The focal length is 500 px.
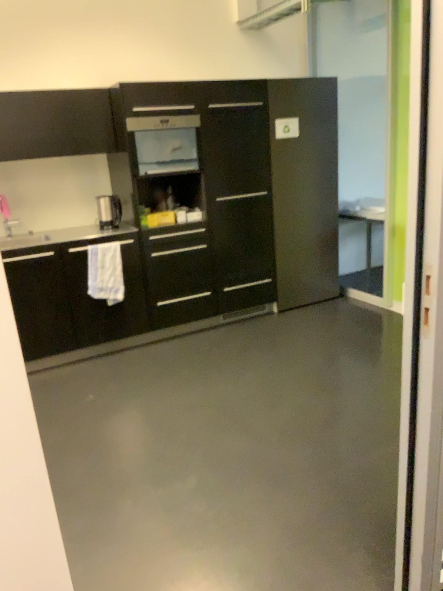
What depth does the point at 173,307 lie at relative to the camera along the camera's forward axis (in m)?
3.85

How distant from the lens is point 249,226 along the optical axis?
399 centimetres

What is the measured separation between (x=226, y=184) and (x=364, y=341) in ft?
5.11

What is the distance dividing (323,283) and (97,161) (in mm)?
2188

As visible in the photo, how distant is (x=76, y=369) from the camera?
3.40 meters

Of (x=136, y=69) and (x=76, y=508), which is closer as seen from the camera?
(x=76, y=508)

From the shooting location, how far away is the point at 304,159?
406 centimetres

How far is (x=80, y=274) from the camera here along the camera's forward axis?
3.44 metres

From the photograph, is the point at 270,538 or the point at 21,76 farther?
the point at 21,76

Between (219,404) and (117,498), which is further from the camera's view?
(219,404)

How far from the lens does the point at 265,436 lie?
2.49 m

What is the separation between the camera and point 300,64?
4.50m

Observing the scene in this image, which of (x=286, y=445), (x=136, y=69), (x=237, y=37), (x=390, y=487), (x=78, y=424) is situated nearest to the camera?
(x=390, y=487)

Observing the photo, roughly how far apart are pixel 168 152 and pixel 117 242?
74 cm

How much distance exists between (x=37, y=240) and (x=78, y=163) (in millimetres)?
708

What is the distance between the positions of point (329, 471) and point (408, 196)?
1429 millimetres

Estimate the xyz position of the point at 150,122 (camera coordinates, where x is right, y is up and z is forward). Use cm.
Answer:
(-49, 116, 344)

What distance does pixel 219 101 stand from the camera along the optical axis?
363 centimetres

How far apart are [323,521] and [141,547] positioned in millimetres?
699

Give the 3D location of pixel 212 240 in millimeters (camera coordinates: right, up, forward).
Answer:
(-64, 381, 3867)

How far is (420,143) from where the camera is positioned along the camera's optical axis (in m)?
1.14

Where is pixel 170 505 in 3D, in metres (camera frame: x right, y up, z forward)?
(-0.21, -0.90, 2.06)

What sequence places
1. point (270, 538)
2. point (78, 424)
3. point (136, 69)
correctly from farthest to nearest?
point (136, 69) > point (78, 424) > point (270, 538)
